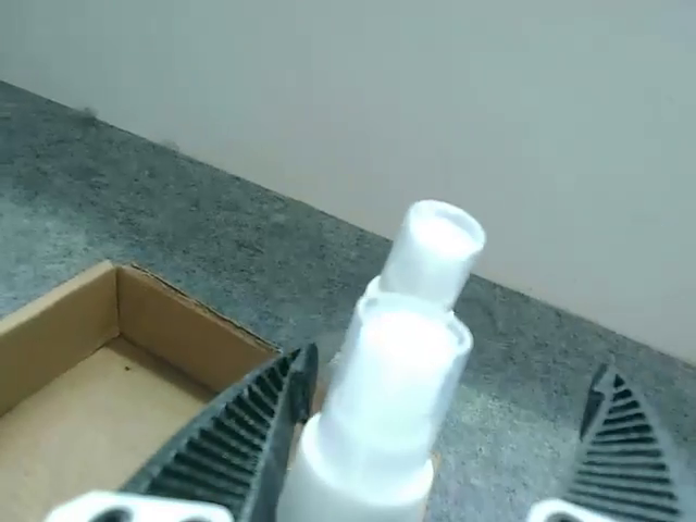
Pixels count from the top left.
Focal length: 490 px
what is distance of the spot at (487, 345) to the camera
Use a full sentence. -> From the viewpoint of this photo, the spot at (487, 345) is 30.2 cm away.
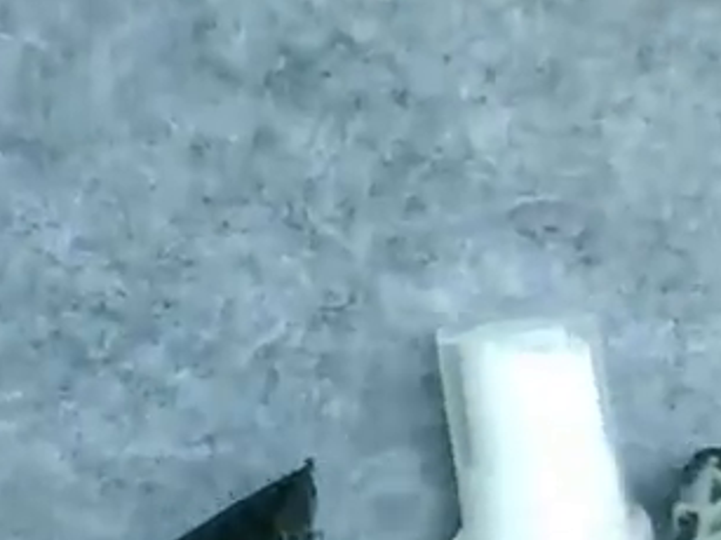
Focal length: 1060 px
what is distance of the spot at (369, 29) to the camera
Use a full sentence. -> From the viewpoint of this photo, the spot at (369, 29) is 11.4 cm away.
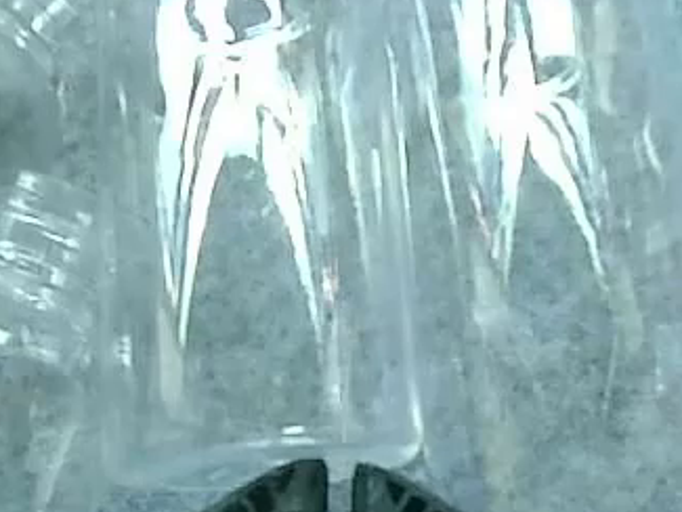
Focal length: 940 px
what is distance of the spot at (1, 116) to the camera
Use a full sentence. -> From the viewpoint of this photo, the spot at (1, 116) is 17.3 cm away.
